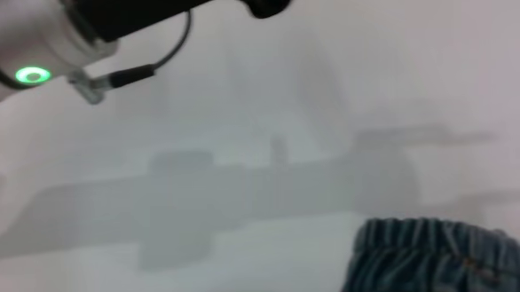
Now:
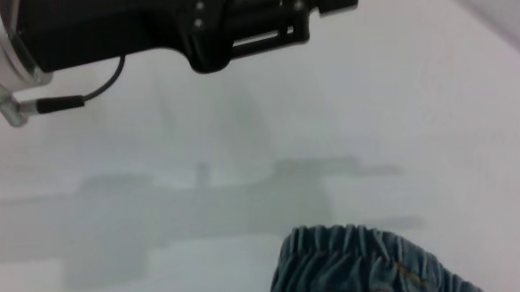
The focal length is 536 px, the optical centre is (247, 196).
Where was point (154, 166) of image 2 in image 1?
[229, 143]
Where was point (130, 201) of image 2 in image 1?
[206, 181]
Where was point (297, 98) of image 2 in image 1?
[377, 60]
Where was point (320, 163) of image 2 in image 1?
[403, 133]
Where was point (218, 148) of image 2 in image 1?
[293, 121]
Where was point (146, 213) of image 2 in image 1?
[223, 193]
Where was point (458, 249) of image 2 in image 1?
out of view
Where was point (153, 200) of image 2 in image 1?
[229, 179]
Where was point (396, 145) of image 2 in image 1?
[488, 109]
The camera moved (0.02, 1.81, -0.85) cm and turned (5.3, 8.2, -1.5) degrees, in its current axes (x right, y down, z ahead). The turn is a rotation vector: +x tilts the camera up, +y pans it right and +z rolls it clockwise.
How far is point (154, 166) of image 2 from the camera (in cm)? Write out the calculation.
Match in image 1: (229, 143)
Lens distortion: small
With the camera's turn undone = (229, 143) rotated by (-5.3, -8.2, 1.5) degrees = (152, 191)
Parallax in y = 191 - 166 = 25 px
Pixels from centre = 191 - 196 = -5 px
Depth = (focal length * move down - pixels from centre * move ahead) / parallax = (536 * 1.81 - (-5) * (-0.85)) / 25 = (970.16 - 4.25) / 25 = 965.91 / 25 = 38.6 cm
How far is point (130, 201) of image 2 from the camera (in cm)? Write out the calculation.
Match in image 1: (206, 181)
Lens distortion: small
With the camera's turn undone = (206, 181) rotated by (-5.3, -8.2, 1.5) degrees = (127, 229)
Parallax in y = 229 - 201 = 28 px
Pixels from centre = 229 - 196 = 33 px
Depth = (focal length * move down - pixels from centre * move ahead) / parallax = (536 * 1.81 - 33 * (-0.85)) / 28 = (970.16 - (-28.05)) / 28 = 998.21 / 28 = 35.7 cm
